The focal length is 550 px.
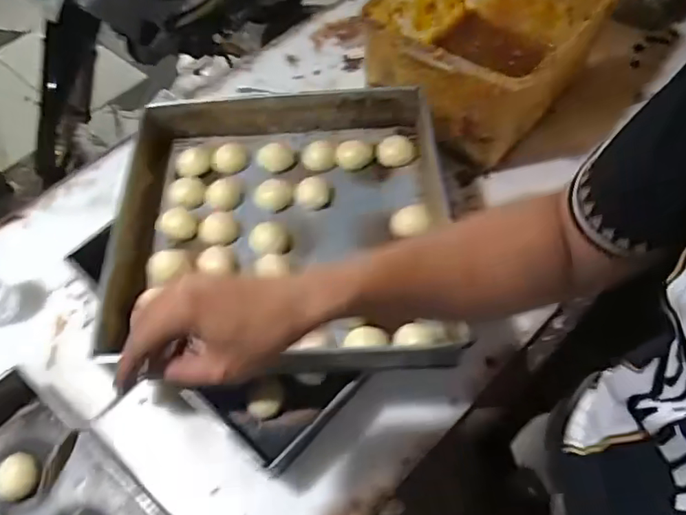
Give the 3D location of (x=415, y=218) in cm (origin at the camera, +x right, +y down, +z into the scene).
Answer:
(9.4, -5.1, 72.4)

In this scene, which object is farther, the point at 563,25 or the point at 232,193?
the point at 563,25

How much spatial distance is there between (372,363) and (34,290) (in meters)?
0.534

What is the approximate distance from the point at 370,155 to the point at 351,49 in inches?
14.46

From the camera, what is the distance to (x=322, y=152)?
2.675 feet

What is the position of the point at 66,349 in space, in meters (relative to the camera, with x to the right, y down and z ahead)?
(-0.396, 0.132, 0.755)

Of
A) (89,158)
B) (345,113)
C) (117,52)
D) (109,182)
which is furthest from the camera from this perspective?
(89,158)

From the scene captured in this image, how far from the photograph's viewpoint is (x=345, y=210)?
30.46 inches

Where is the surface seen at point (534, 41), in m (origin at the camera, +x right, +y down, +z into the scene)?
(0.345, -0.390, 1.019)

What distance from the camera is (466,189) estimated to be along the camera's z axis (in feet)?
2.928

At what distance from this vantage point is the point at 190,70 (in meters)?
2.533

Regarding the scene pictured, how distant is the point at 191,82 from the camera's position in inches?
102.65

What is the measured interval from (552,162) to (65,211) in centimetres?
80.8

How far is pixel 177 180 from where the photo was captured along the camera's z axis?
30.65 inches

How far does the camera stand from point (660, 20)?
1.064m

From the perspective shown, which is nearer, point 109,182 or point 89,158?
point 109,182

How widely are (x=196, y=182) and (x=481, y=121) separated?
414 mm

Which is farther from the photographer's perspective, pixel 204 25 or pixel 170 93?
pixel 170 93

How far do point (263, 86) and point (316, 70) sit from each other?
0.106 m

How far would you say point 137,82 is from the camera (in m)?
2.501

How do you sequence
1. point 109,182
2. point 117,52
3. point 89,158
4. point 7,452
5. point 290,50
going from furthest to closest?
point 89,158, point 117,52, point 290,50, point 109,182, point 7,452

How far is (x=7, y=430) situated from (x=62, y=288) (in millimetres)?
222

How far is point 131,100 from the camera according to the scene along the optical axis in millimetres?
2503
